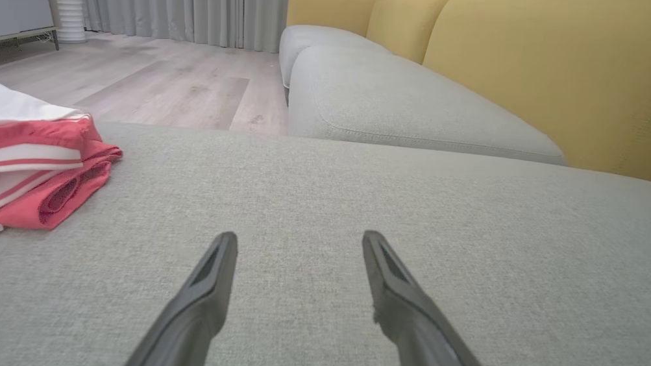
What is the distance between the camera and the spot at (148, 55)?
1: 117.5 cm 2: 55.1 cm 3: 250.5 cm
3
Can you estimate how far the spot at (498, 337) is from the spot at (640, 116)?
1: 37.4 cm 2: 136.1 cm 3: 71.3 cm
3
Could you estimate how far the spot at (620, 105) is from the camera?
1: 37.1 cm 2: 120.3 cm 3: 66.9 cm
3
For this image, is the camera closer to the spot at (426, 335) or not, when compared with the spot at (498, 337)?
1: No 2: Yes
2
Measure the straight-line distance from the spot at (195, 176) to the spot at (148, 55).
1: 124.1 cm 2: 185.5 cm 3: 277.3 cm 4: 83.0 cm
3
What's the camera depth reading for the spot at (354, 258)?
1: 29.7 cm 2: 42.0 cm 3: 20.9 cm
3
